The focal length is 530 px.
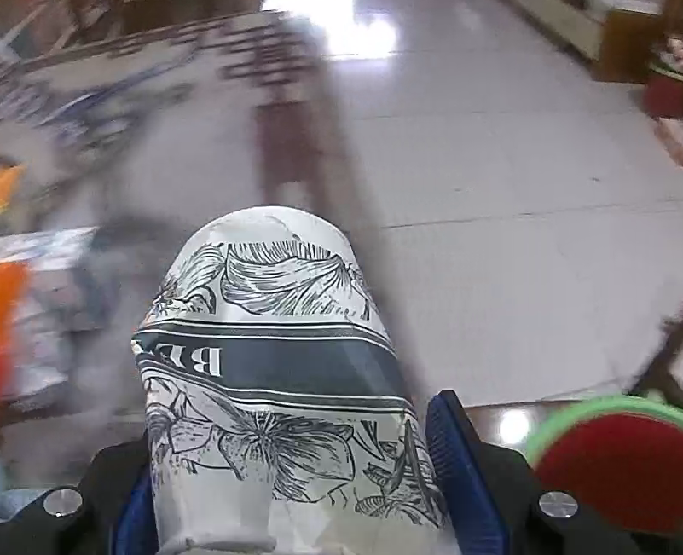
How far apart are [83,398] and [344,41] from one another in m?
2.414

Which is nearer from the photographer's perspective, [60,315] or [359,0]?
[60,315]

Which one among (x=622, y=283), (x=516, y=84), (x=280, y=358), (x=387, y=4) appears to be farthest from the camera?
(x=387, y=4)

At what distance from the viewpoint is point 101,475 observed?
0.268 feet

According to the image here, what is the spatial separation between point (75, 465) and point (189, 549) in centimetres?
20.6

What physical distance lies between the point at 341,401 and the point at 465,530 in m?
0.034

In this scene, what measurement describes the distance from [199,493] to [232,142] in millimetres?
388

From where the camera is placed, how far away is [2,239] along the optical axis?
10.98 inches

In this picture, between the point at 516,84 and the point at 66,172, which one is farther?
the point at 516,84

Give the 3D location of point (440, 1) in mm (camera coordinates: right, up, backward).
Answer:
(615, 1655, -2815)

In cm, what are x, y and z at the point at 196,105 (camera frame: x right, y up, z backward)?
(-13.9, 16.8, -47.8)

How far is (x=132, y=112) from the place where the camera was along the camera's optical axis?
0.476m

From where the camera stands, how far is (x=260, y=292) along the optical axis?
111 millimetres

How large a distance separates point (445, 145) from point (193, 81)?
134.8 centimetres

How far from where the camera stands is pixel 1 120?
1.623 feet

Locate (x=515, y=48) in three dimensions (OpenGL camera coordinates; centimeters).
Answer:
(87.9, 113.3, -234.1)

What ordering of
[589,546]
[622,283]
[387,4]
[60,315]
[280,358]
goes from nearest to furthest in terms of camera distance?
[589,546] → [280,358] → [60,315] → [622,283] → [387,4]

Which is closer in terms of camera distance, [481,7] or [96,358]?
[96,358]

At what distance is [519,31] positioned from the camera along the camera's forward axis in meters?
2.516

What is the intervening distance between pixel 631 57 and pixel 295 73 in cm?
224.1

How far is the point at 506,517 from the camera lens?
0.249 ft

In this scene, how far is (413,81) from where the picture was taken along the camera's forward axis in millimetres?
2059

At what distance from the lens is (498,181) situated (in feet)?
5.245
